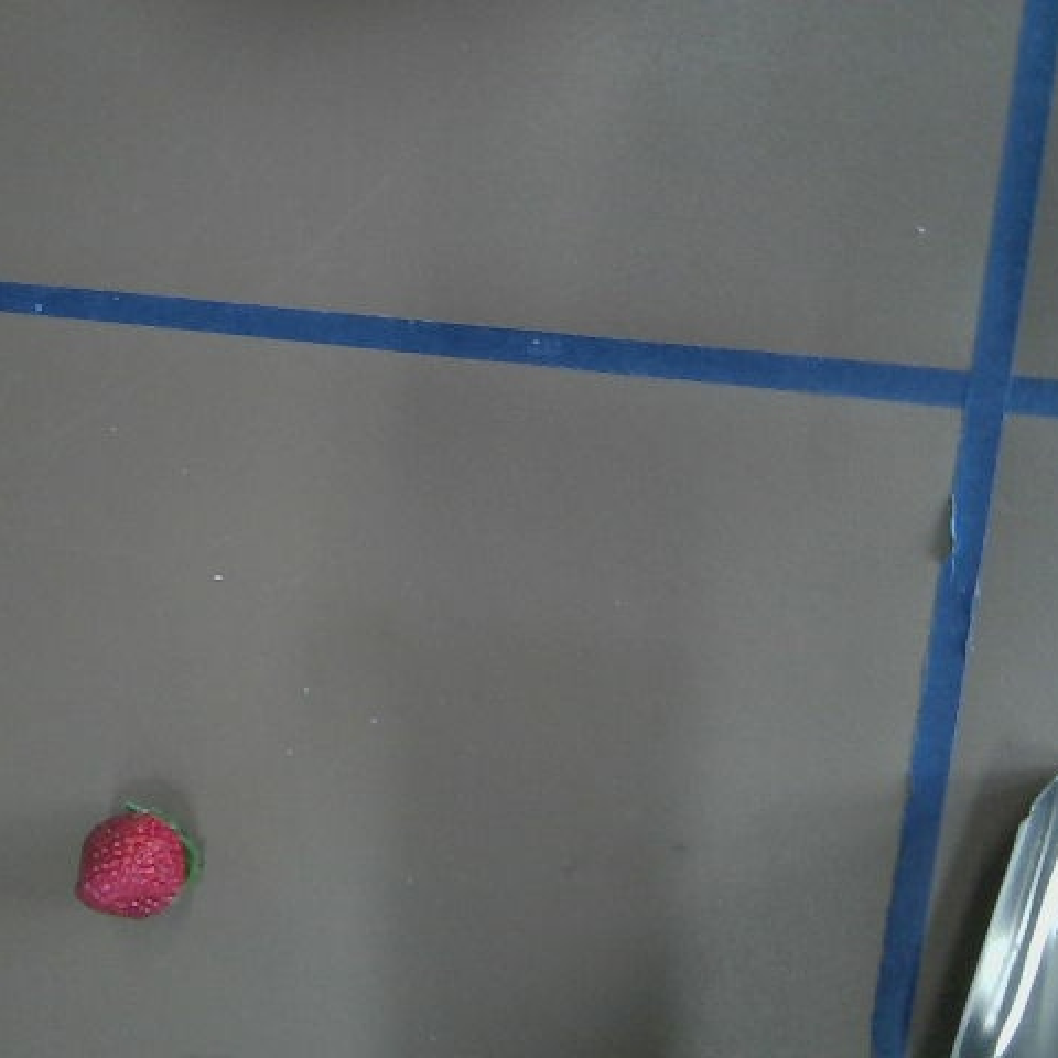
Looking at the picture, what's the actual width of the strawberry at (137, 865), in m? Approx. 0.033 m
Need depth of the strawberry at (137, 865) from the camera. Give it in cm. Approx. 30.1 cm
